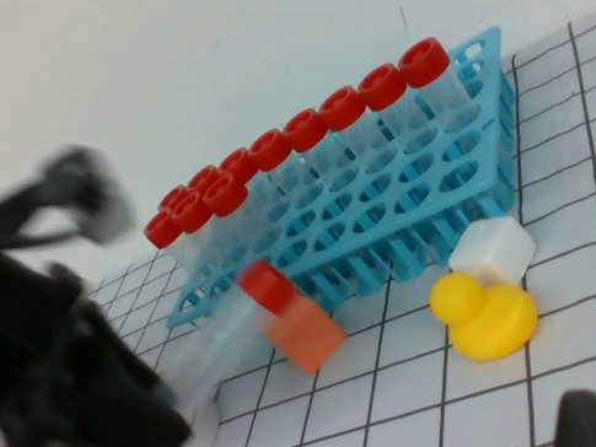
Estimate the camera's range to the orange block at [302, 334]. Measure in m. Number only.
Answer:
0.445
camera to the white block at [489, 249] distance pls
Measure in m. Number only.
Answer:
0.391
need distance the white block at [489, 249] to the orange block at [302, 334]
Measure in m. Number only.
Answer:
0.124
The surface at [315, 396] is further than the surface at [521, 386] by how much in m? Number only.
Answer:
0.089
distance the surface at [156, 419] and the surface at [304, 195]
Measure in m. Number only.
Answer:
0.221
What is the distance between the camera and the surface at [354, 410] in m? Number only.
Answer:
0.407
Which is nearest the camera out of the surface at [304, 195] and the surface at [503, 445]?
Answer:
surface at [503, 445]
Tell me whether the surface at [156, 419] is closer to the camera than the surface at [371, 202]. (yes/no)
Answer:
yes
